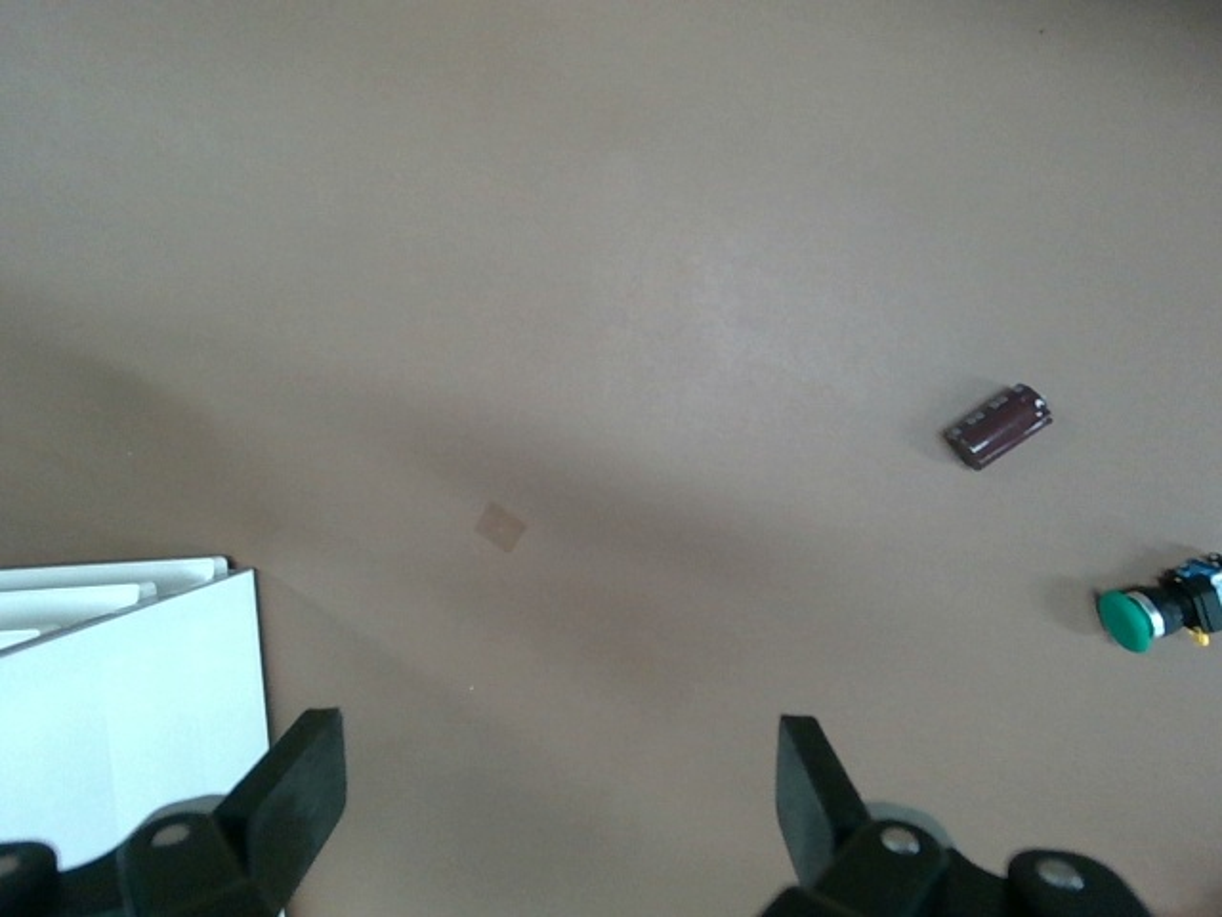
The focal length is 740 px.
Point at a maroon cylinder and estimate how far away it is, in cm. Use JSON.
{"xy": [1001, 425], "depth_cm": 43.3}
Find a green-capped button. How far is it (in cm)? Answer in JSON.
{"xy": [1154, 606], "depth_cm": 43.3}
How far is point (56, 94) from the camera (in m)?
0.503
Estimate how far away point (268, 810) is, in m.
0.116
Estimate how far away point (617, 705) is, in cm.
50.1
